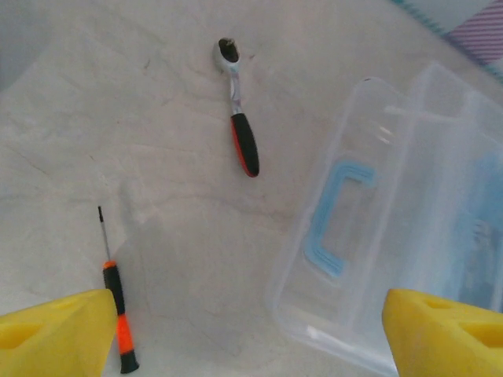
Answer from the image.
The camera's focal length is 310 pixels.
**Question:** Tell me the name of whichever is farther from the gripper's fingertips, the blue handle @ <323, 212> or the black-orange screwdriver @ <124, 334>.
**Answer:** the blue handle

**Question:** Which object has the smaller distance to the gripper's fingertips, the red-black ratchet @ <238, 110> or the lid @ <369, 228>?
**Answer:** the red-black ratchet

